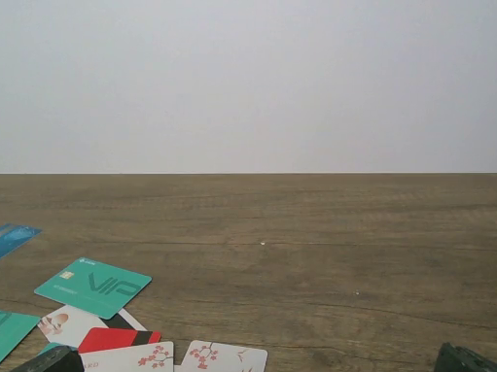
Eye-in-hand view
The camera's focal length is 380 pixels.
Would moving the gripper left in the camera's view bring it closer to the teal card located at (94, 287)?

yes

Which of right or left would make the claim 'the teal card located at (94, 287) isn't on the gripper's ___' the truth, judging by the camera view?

right

